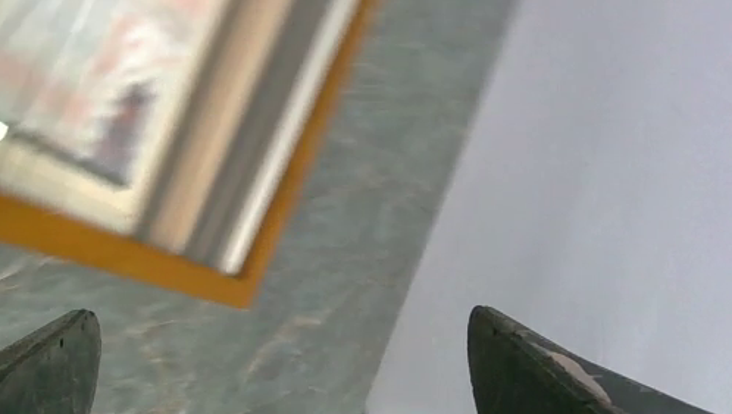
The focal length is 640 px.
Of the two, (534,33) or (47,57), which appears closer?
(47,57)

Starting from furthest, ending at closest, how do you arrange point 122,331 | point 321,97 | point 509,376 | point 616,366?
point 616,366, point 321,97, point 122,331, point 509,376

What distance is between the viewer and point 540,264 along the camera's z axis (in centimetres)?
81.9

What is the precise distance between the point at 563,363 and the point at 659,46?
32.46 inches

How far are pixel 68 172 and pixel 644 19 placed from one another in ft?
2.54

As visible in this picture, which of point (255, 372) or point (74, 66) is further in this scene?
point (255, 372)

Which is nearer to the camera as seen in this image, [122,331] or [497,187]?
[122,331]

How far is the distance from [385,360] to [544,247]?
0.828 ft

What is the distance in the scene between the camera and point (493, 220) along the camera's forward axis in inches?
33.39

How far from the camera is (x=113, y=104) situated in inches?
11.64

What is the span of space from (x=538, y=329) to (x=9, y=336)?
65.2 centimetres

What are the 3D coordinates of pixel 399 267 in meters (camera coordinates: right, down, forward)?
(0.037, 0.074, 0.767)

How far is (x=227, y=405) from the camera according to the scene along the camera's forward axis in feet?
1.63

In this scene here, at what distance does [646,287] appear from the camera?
30.63 inches

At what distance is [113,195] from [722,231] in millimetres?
699

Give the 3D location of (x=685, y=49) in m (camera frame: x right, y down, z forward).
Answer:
(0.380, -0.188, 0.825)

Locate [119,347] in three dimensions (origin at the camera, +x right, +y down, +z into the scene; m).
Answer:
(-0.147, 0.084, 0.360)

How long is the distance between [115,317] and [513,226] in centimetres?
59.2

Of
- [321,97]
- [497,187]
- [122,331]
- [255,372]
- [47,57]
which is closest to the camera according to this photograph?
[47,57]

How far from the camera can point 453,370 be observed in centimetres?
82.7

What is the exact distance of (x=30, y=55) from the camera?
250 millimetres

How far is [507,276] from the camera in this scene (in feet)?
2.72

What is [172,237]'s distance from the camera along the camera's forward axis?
35.9 centimetres
